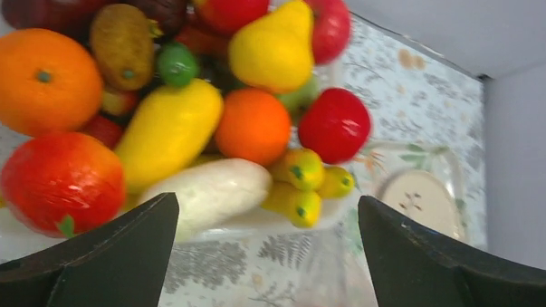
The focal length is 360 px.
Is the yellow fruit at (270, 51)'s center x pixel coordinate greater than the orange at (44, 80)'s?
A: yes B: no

A

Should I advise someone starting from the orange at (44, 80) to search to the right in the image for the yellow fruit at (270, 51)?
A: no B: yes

B

